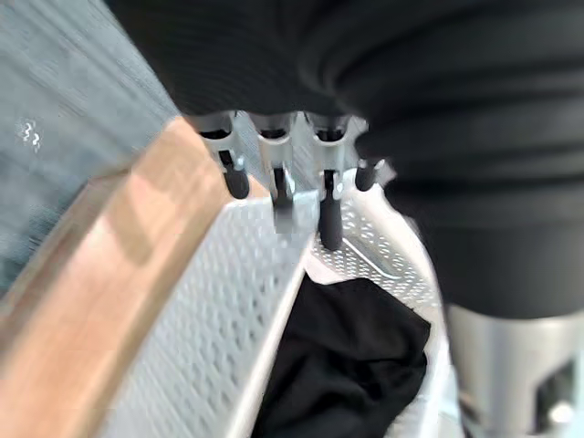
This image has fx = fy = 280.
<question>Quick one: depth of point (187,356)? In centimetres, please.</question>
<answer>Estimated at 17.5 centimetres.</answer>
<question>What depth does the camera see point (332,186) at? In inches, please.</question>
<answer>Somewhere near 5.7 inches.</answer>
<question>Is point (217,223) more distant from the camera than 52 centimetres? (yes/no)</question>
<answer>No.</answer>
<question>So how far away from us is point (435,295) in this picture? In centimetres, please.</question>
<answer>Around 29.6 centimetres.</answer>
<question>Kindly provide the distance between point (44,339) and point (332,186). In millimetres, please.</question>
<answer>About 197 millimetres, straight-line.</answer>
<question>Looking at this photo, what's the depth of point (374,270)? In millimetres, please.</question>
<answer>That's 293 millimetres.</answer>
